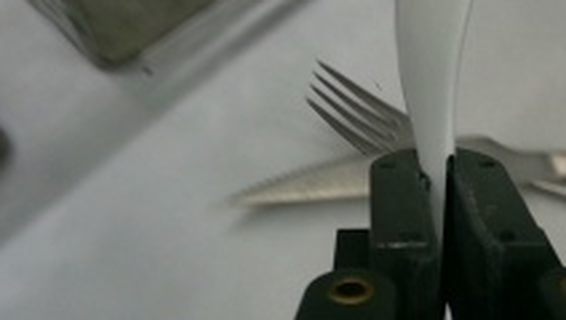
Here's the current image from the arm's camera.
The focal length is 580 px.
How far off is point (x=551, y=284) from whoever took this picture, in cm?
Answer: About 6.5 centimeters.
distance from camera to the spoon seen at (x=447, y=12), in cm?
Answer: About 8.7 centimeters.
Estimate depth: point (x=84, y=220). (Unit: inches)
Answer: About 8.1 inches.
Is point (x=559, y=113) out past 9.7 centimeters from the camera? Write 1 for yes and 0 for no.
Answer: 1
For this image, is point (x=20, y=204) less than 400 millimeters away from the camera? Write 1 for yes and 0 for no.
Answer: 1
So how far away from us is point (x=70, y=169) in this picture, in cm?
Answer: About 21.2 centimeters.
